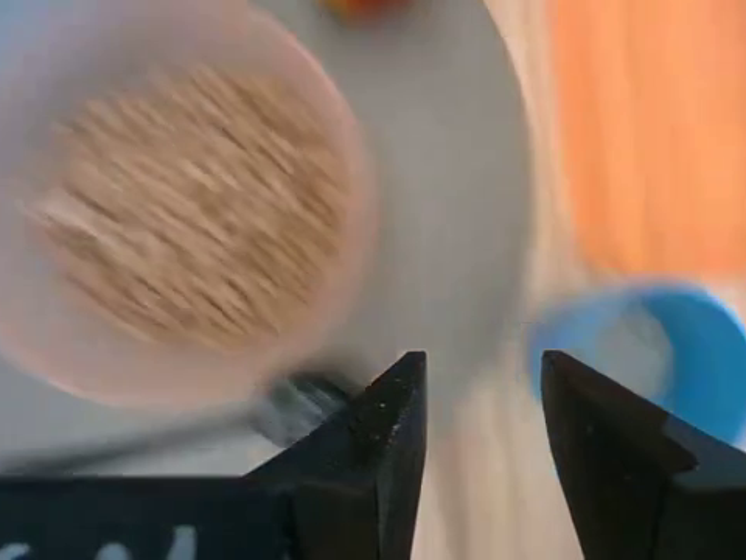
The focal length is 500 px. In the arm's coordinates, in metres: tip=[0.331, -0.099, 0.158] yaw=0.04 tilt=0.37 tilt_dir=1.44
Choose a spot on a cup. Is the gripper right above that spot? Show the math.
Cup: at (656, 366)
Where the gripper would land: (441, 317)
Offset right in the image ≈ 0.122 m
Offset up in the image ≈ -0.028 m
Image right, in the arm's axes = (cos(yaw), sin(yaw)) = (cos(0.04), sin(0.04)) = (0.999, 0.040)
Image up, in the arm's axes = (-sin(yaw), cos(yaw)) = (-0.040, 0.999)
Move = offset right × image right + offset up × image up = 0.122 × (0.999, 0.040) + (-0.028) × (-0.040, 0.999) = (0.123, -0.023) m
Goal = tip + move = (0.331, -0.099) + (0.123, -0.023) = (0.454, -0.122) m
Distance to move = √(0.123² + (-0.023)²) = 0.125 m
Lined up (within 0.02 m)? 0.125 ≥ 0.02, so no
